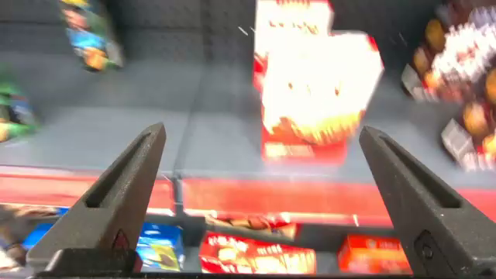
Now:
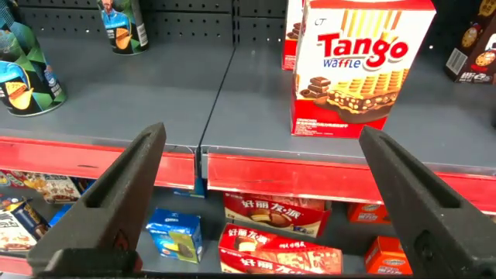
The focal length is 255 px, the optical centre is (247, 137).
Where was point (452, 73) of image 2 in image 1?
[406, 87]
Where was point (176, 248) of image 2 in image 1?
[158, 258]
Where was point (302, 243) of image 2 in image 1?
[278, 246]
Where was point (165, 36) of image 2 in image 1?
[135, 52]
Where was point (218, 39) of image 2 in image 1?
[189, 55]
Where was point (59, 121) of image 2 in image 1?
[31, 152]
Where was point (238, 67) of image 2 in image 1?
[211, 85]
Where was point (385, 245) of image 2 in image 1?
[354, 242]
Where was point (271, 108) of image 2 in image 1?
[244, 129]
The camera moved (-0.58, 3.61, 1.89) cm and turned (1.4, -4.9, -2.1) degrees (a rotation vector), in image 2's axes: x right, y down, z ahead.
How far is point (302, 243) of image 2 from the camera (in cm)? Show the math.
Same point in image 1: (278, 246)
Lens distortion: small
Without the rotation = (278, 246) rotated by (-1.4, 4.9, 2.1) degrees = (297, 257)
Shift in y = 257 − 243 = 14 px
Pixels from centre = 257 − 137 = 120 px
Depth = (focal length × move down − pixels from centre × move ahead) ÷ shift = (255 × 3.61 − 120 × 1.89) ÷ 14 = (920.55 − 226.8) ÷ 14 = 693.75 ÷ 14 = 49.6 cm
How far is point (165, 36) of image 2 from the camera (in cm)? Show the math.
Same point in image 1: (135, 52)
Lens distortion: small
Without the rotation = (135, 52) rotated by (-1.4, 4.9, 2.1) degrees = (164, 58)
Shift in y = 58 − 36 = 22 px
Pixels from centre = 58 − 137 = -79 px
Depth = (focal length × move down − pixels from centre × move ahead) ÷ shift = (255 × 3.61 − (-79) × 1.89) ÷ 22 = (920.55 − (-149.31)) ÷ 22 = 1069.86 ÷ 22 = 48.6 cm
